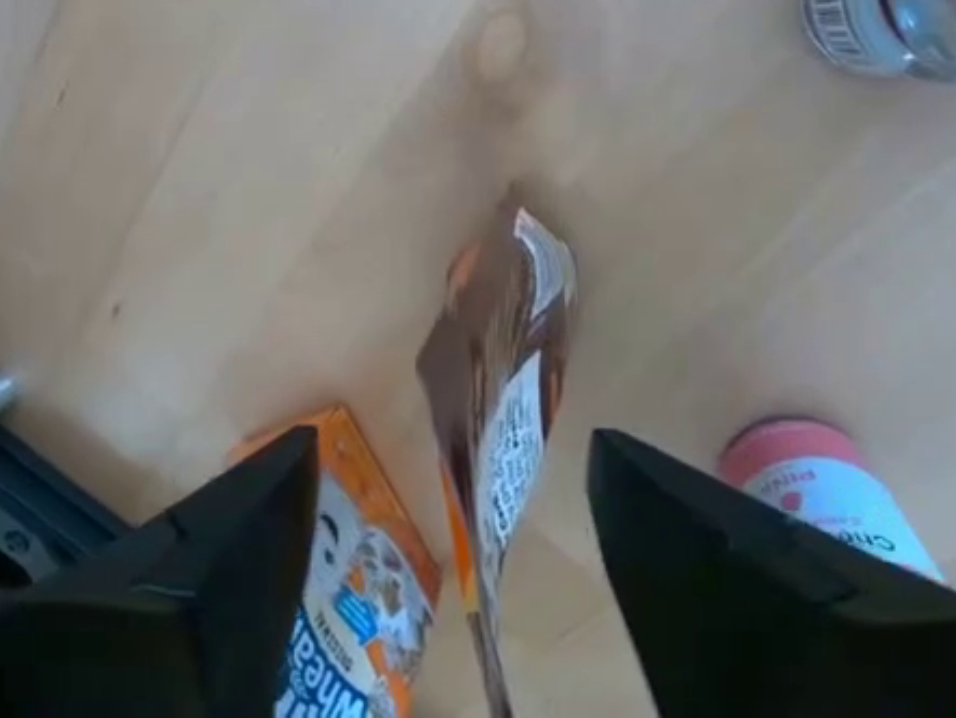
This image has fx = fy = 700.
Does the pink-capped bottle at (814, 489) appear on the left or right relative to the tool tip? Right.
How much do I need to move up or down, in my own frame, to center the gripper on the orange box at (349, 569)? 6.6 cm down.
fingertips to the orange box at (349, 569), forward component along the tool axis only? 5.7 cm.
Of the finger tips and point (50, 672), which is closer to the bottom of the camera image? Point (50, 672).
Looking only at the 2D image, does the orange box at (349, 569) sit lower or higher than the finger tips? Lower.
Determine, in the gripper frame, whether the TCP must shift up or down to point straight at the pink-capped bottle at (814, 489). Down.
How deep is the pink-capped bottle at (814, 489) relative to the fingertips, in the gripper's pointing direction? 3.7 cm.
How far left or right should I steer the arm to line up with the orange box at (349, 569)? 2.0 cm left.
